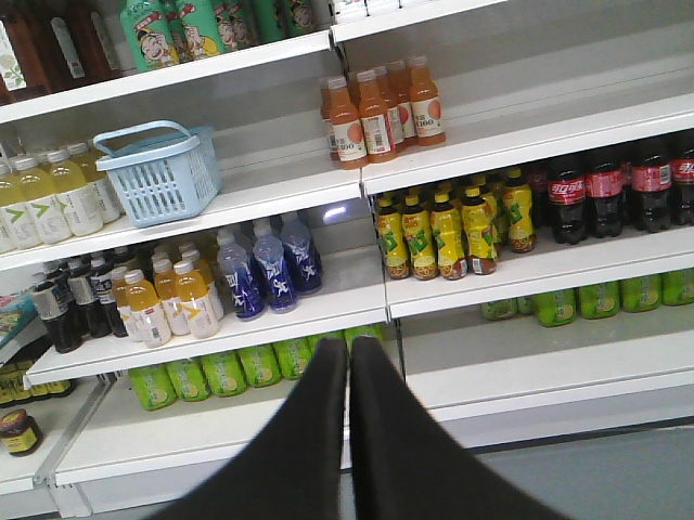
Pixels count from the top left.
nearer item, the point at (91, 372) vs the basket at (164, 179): The basket at (164, 179)
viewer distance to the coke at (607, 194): 1.22 m
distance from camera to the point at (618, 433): 1.24 m
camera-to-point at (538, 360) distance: 1.30 m
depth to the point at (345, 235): 1.52 m
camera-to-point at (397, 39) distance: 1.32 m
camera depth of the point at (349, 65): 1.35 m
